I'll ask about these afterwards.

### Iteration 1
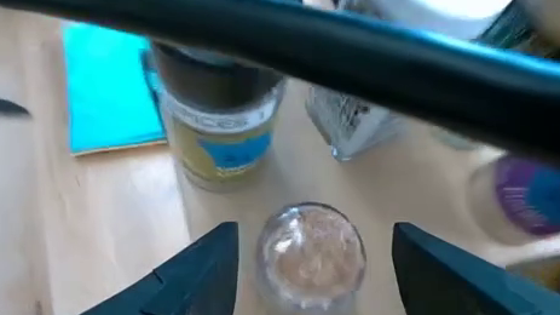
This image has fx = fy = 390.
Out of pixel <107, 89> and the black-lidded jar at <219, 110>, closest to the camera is the black-lidded jar at <219, 110>.

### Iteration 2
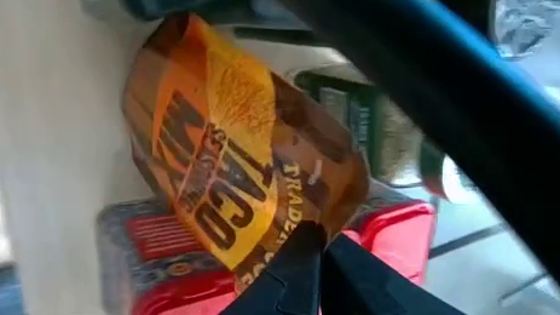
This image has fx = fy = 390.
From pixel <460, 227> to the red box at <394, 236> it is 216.5 centimeters.
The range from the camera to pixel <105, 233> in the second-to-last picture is 31.7 centimeters.
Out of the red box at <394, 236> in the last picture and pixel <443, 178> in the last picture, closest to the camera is pixel <443, 178> in the last picture.
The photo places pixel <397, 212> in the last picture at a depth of 18.0 centimeters.
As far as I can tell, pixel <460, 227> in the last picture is 210.9 centimeters from the camera.
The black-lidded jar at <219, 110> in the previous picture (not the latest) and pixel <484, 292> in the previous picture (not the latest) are 8.2 centimeters apart.
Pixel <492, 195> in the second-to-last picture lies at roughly 19.3 centimeters from the camera.
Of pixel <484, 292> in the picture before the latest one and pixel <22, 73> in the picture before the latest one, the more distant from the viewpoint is pixel <22, 73> in the picture before the latest one.
